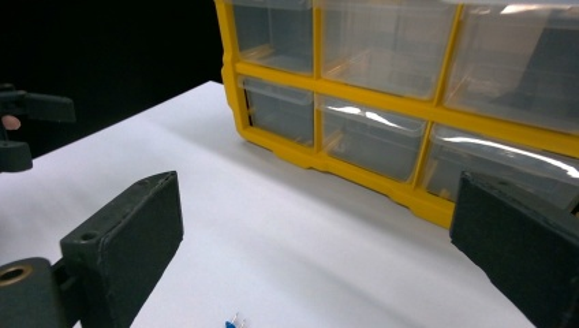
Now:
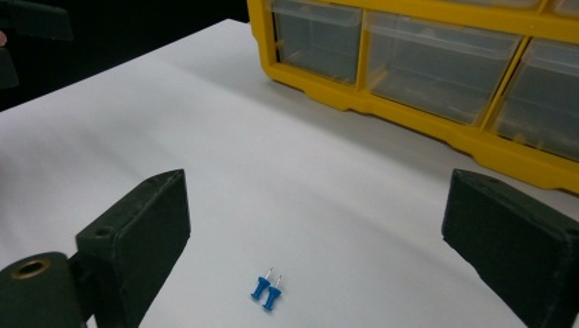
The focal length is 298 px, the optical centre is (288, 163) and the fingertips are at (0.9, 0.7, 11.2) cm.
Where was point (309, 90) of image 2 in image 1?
[277, 151]
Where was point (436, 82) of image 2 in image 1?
[376, 149]
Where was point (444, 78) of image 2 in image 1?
[381, 147]
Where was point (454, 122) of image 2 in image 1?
[393, 180]
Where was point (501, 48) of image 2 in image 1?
[414, 128]
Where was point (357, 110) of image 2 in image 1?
[317, 168]
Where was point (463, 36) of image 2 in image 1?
[388, 117]
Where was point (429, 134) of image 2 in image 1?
[375, 189]
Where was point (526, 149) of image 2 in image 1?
[448, 204]
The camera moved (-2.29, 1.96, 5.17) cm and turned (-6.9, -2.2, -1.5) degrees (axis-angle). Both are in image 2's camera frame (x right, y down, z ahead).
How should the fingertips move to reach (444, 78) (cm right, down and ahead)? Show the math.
In image 1: (381, 147)
Lens distortion: small
With the camera's turn undone = (381, 147) rotated by (6.9, 2.2, 1.5) degrees = (396, 113)
Disparity in x = 396 - 444 = -48 px
Pixels from centre = 396 - 288 = 108 px
Depth = (focal length × move right - pixels from centre × move ahead) / disparity = (298 × (-2.29) - 108 × 5.17) / (-48) = (-682.42 - 558.36) / (-48) = -1240.78 / (-48) = 25.8 cm
Right of the camera ≈ 13.6 cm
Down from the camera ≈ -7.5 cm
From the fingertips = (right, down, depth) - fingertips = (13.6, -7.5, 25.8) - (0.9, 0.7, 11.2) = (12.7, -8.2, 14.6) cm
Between the fingers? no
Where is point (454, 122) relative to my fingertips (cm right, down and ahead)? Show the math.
In image 1: (393, 180)
Lens distortion: small
With the camera's turn undone = (393, 180) rotated by (6.9, 2.2, 1.5) degrees = (406, 147)
Disparity in x = 406 - 454 = -48 px
Pixels from centre = 406 - 288 = 118 px
Depth = (focal length × move right - pixels from centre × move ahead) / disparity = (298 × (-2.29) - 118 × 5.17) / (-48) = (-682.42 - 610.06) / (-48) = -1292.48 / (-48) = 26.9 cm
Right of the camera ≈ 15.1 cm
Down from the camera ≈ -3.8 cm
From the fingertips = (right, down, depth) - fingertips = (15.1, -3.8, 26.9) - (0.9, 0.7, 11.2) = (14.2, -4.5, 15.7) cm
Between the fingers? no
